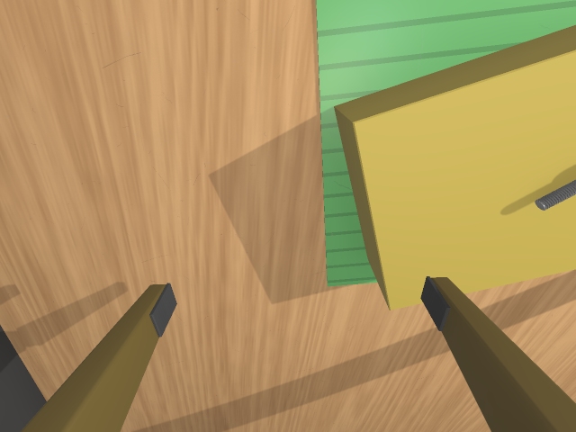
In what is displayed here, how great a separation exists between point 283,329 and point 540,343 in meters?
0.345

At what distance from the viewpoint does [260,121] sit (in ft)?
0.727

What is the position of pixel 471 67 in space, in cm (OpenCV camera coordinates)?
(12.1, -9.8, 18.0)

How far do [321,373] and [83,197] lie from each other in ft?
1.214

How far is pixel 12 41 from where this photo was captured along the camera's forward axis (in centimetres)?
19.4

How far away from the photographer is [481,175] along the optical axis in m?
0.170

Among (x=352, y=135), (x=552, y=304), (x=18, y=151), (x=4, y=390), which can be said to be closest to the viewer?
(x=352, y=135)

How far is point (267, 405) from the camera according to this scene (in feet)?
1.419

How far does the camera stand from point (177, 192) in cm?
25.2

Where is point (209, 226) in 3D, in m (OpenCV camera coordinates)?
(-0.078, 0.010, 0.270)

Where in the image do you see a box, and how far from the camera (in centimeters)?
(467, 170), 16.8 centimeters

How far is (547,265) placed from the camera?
8.10 inches

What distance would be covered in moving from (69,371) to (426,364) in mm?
504

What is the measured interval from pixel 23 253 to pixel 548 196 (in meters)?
0.456

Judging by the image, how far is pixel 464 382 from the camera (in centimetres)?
40.7

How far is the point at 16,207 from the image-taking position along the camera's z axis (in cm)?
25.8

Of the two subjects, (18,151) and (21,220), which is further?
(21,220)

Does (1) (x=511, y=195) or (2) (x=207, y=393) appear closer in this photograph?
(1) (x=511, y=195)
